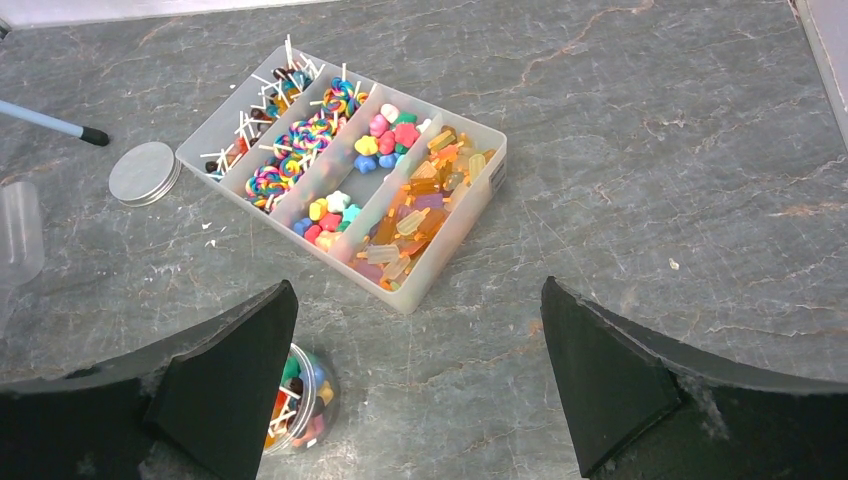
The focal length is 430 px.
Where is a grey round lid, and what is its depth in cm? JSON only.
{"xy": [145, 170], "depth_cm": 49.5}
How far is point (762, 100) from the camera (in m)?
0.407
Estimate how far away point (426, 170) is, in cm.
39.5
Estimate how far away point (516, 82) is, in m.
0.469
